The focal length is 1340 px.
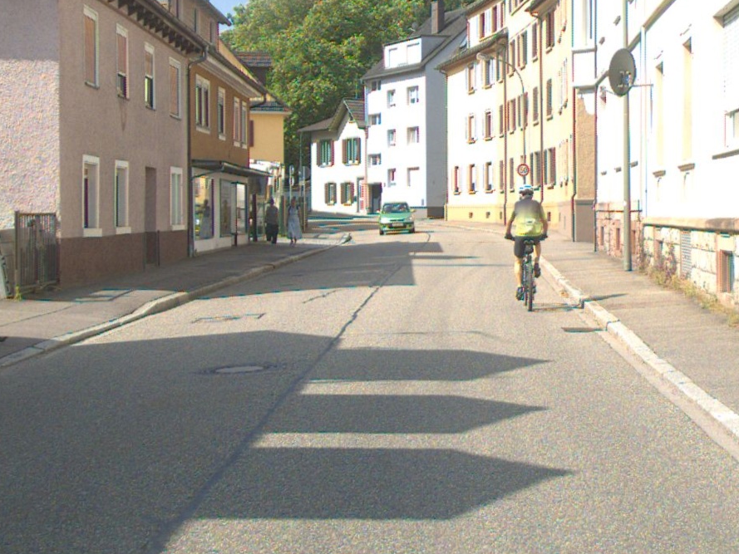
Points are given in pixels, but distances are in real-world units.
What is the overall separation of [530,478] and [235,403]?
3521mm

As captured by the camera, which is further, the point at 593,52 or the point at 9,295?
the point at 593,52

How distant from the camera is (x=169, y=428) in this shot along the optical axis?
9.57m

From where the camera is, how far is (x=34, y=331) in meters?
17.5

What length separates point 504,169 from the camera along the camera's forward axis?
235ft

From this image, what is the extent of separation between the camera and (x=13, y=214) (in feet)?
78.4

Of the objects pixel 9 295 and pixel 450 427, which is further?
pixel 9 295

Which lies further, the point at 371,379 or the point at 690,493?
the point at 371,379

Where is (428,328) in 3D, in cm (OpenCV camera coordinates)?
(73, 60, 1657)

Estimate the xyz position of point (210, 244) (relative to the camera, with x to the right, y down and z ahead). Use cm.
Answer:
(-458, -91, 3958)

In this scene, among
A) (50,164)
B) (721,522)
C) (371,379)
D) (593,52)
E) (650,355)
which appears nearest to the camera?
(721,522)

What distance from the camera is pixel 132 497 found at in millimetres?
7287

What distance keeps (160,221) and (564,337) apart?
18.3 m

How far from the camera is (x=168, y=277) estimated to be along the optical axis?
91.3 ft

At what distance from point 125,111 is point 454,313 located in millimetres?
12071

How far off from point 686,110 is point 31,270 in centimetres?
1089

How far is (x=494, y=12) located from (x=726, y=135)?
196ft

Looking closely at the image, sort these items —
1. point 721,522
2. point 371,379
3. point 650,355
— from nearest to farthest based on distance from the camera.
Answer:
1. point 721,522
2. point 371,379
3. point 650,355

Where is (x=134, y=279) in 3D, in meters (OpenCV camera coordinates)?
(-4.57, 0.04, 26.78)

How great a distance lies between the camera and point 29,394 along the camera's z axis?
40.5 feet

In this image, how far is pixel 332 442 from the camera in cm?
878

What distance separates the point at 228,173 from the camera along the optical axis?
43113 mm

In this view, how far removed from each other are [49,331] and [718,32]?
31.3ft
